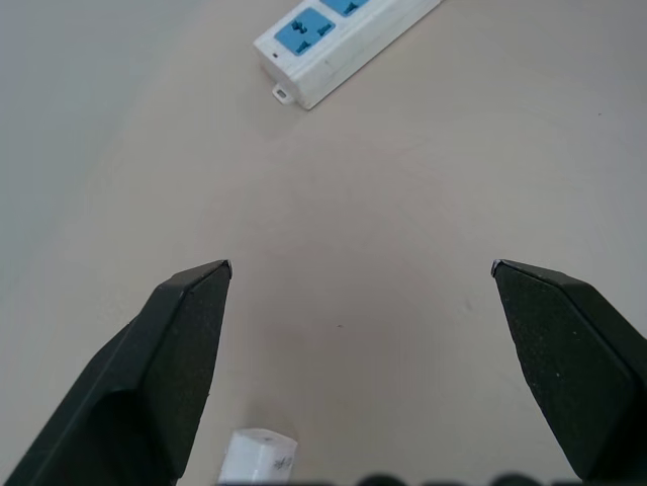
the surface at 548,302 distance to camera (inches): 3.1
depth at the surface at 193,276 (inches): 3.3
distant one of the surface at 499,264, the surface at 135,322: surface at 499,264
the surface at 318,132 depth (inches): 10.6
